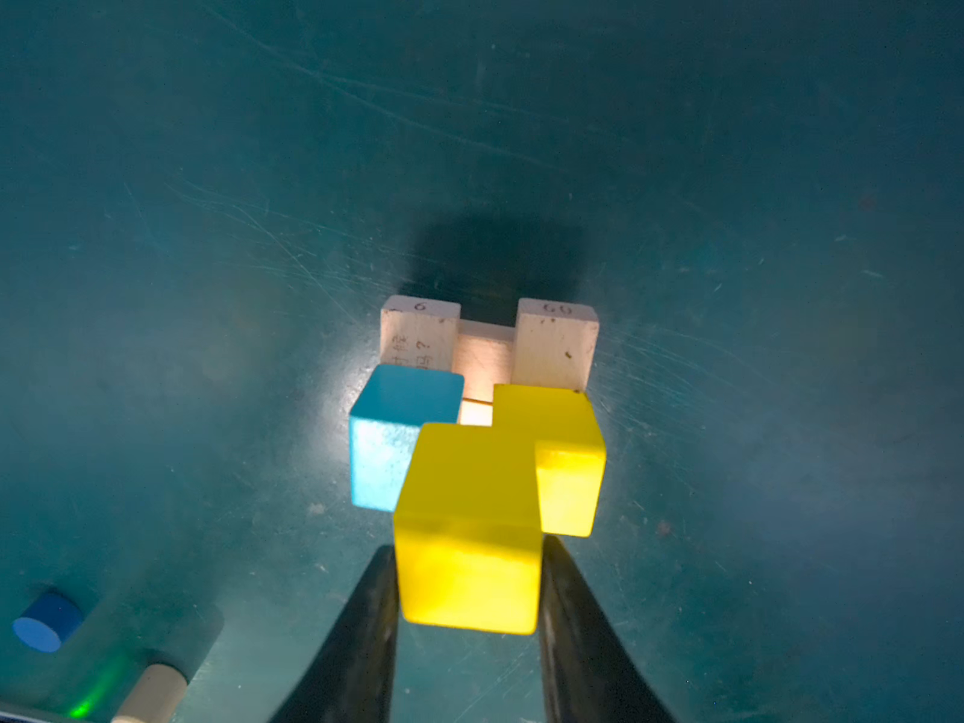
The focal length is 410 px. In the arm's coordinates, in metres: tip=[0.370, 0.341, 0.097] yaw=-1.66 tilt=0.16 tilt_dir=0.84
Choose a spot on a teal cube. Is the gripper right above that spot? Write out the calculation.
Teal cube: at (400, 413)
Going straight down, the gripper lands at: (452, 563)
Offset right in the image ~ -0.018 m
Offset up in the image ~ 0.021 m
Image right, in the arm's axes = (cos(yaw), sin(yaw)) = (cos(-1.66), sin(-1.66)) = (-0.089, -0.996)
Image up, in the arm's axes = (-sin(yaw), cos(yaw)) = (0.996, -0.089)
Move = offset right * image right + offset up * image up = -0.018 * (-0.089, -0.996) + 0.021 * (0.996, -0.089) = (0.023, 0.016) m
New position = tip + move = (0.370, 0.341) + (0.023, 0.016) = (0.393, 0.357) m
Length of the move = sqrt(0.023**2 + 0.016**2) = 0.028 m
Lined up (within 0.02 m)? 0.028 >= 0.02, so no
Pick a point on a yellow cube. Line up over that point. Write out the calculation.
Yellow cube: at (563, 450)
Going straight down, the gripper lands at: (452, 563)
Offset right in the image ~ 0.026 m
Offset up in the image ~ 0.014 m
Image right, in the arm's axes = (cos(yaw), sin(yaw)) = (cos(-1.66), sin(-1.66)) = (-0.089, -0.996)
Image up, in the arm's axes = (-sin(yaw), cos(yaw)) = (0.996, -0.089)
Move = offset right * image right + offset up * image up = 0.026 * (-0.089, -0.996) + 0.014 * (0.996, -0.089) = (0.012, -0.027) m
New position = tip + move = (0.370, 0.341) + (0.012, -0.027) = (0.382, 0.314) m
Length of the move = sqrt(0.012**2 + (-0.027)**2) = 0.030 m
Already lined up (within 0.02 m)? 0.030 >= 0.02, so no
